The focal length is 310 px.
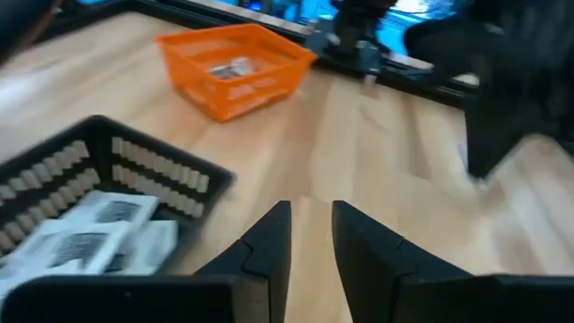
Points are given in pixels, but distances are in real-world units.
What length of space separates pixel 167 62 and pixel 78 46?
0.158 m

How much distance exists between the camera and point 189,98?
34.5 centimetres

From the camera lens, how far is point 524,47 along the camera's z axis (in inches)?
9.24

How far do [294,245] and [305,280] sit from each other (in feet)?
0.094

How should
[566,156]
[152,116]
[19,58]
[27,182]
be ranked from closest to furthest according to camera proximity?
[27,182]
[152,116]
[19,58]
[566,156]

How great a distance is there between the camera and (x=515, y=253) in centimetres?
27.8

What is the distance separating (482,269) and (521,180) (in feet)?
0.600

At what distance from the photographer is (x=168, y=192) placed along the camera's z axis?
221 millimetres

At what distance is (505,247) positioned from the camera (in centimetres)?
28.1

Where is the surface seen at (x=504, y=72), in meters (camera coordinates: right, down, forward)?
(0.173, -0.071, 0.241)

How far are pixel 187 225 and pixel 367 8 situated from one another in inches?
16.09

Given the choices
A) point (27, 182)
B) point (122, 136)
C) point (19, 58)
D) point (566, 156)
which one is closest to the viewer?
point (27, 182)

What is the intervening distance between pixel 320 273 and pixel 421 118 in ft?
1.030

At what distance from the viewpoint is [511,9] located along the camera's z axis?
23.6 cm

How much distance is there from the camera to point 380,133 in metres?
0.387

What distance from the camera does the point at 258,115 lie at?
36.0 centimetres

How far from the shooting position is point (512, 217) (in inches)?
12.43

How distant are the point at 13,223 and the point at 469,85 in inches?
24.25

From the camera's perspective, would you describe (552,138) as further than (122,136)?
Yes

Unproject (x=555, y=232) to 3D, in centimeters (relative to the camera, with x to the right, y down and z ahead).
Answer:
(27.7, 7.3, 31.1)

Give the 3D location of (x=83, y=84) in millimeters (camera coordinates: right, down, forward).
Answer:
(-225, -84, 332)

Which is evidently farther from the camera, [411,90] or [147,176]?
[411,90]
